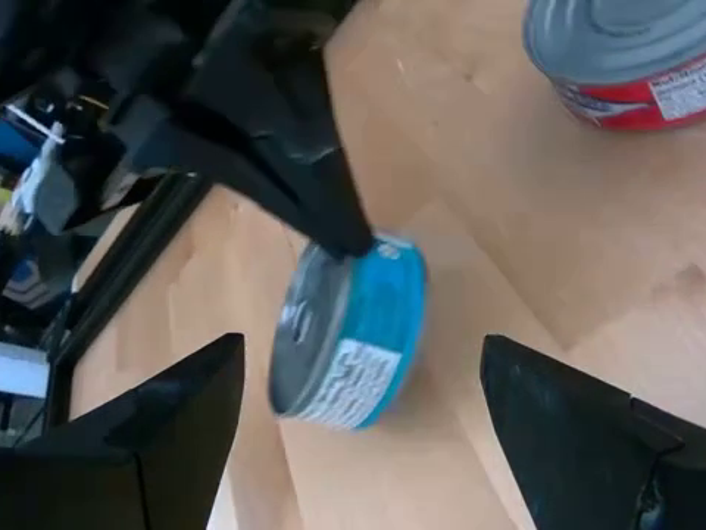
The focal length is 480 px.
<question>is pixel (600, 170) behind pixel (143, 468) depth-wise
A. No
B. Yes</question>
<answer>B</answer>
<question>Tell me how far it is between pixel (143, 468) and pixel (508, 357).
A. 4.5 centimetres
B. 15.7 centimetres
C. 6.8 centimetres
D. 10.4 centimetres</question>
<answer>C</answer>
<question>What's the z-distance of pixel (508, 357) from the camera?
A. 9.5 centimetres
B. 20.3 centimetres
C. 13.9 centimetres</question>
<answer>A</answer>
<question>Give the depth of pixel (328, 96) relative to the camera.
A. 16.6 centimetres
B. 11.4 centimetres
C. 7.8 centimetres</question>
<answer>A</answer>
<question>In terms of depth, which comes first from the camera: pixel (325, 364) or pixel (255, 340)?
A. pixel (255, 340)
B. pixel (325, 364)</question>
<answer>B</answer>
<question>Please report the distance between the lens and pixel (165, 198).
A. 45.9 centimetres
B. 75.4 centimetres</question>
<answer>A</answer>
<question>How far is it from pixel (600, 170) over to pixel (328, 96)?
A. 10.4 centimetres
B. 6.7 centimetres</question>
<answer>A</answer>
